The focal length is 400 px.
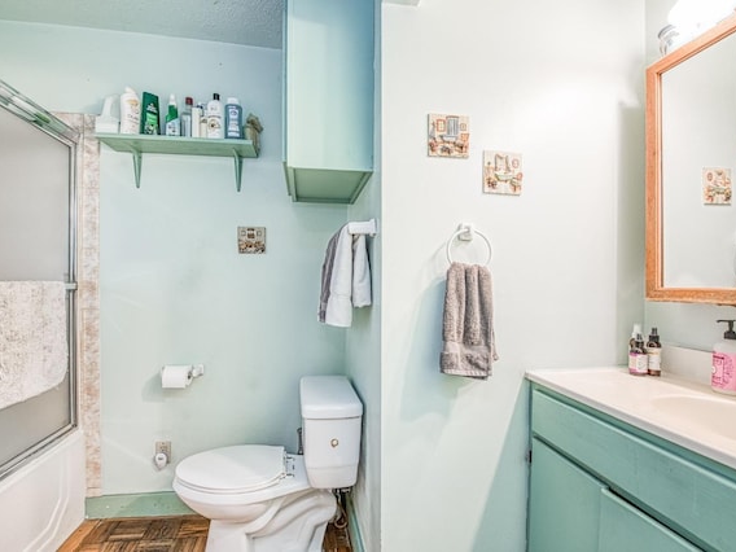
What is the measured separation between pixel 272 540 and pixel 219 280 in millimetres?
1253

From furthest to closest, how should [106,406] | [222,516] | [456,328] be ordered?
[106,406] > [222,516] > [456,328]

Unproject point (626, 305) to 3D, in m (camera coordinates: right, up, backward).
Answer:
(0.96, -0.11, -1.48)

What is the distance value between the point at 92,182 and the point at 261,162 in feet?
2.78

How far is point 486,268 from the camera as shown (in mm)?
1318

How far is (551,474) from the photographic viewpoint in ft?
4.15

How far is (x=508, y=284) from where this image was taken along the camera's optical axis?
140 cm

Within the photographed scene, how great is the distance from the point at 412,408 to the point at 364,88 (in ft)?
3.80

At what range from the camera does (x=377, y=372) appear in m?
1.35

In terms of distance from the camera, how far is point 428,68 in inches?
52.8

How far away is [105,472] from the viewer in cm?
204

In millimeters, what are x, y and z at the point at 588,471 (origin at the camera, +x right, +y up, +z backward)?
(609, -538, -1100)

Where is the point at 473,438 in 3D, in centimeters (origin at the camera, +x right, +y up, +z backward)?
(36, -56, -137)

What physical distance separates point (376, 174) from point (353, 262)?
34 centimetres

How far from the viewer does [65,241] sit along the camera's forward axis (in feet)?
6.39

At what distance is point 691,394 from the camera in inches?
45.2

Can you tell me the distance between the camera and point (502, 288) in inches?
54.8

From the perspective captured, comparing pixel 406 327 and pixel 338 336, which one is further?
pixel 338 336

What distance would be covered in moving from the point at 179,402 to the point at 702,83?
2.55m

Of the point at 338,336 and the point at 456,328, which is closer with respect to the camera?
the point at 456,328

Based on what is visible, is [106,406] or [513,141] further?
[106,406]

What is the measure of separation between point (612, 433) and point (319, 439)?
105 cm

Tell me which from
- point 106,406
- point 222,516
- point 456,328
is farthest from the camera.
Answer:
point 106,406
